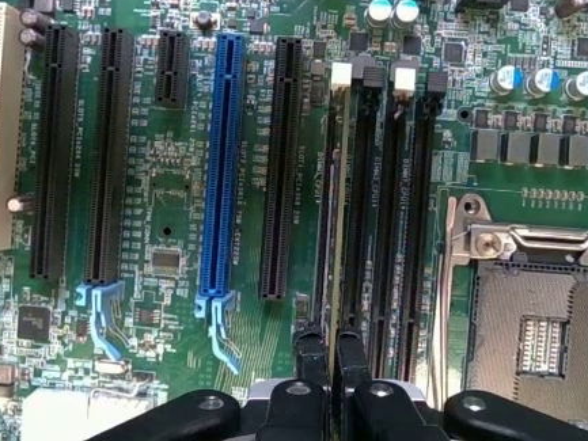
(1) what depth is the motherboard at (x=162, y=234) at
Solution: 19.2 cm
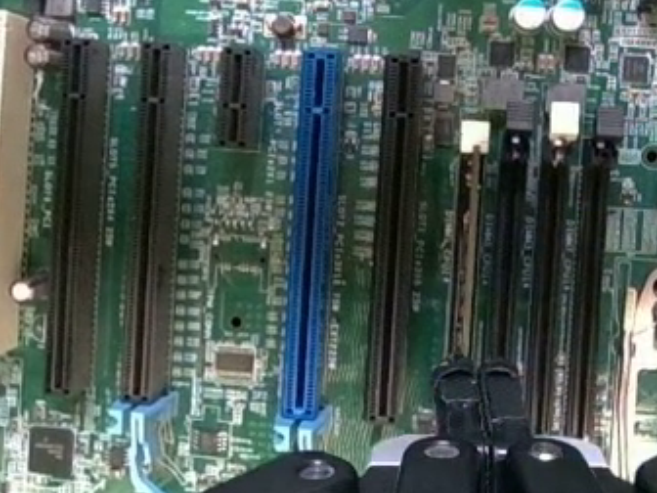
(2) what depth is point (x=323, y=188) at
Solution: 18.7 cm
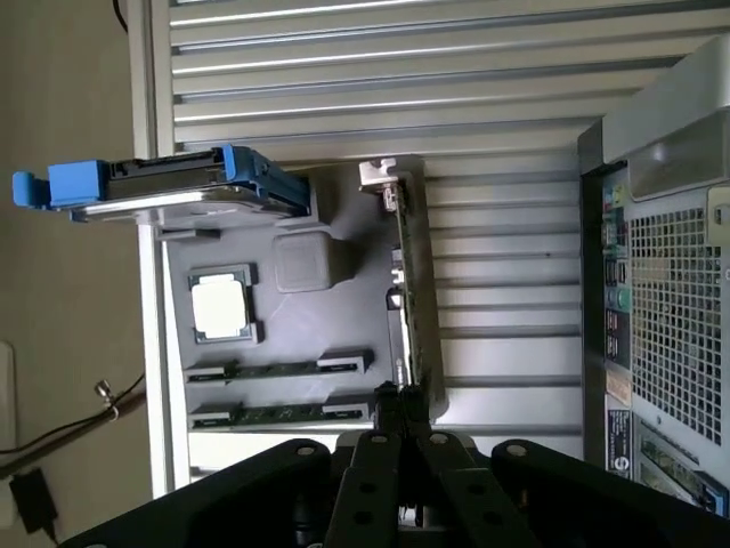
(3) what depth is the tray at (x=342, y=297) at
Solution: 35.5 cm
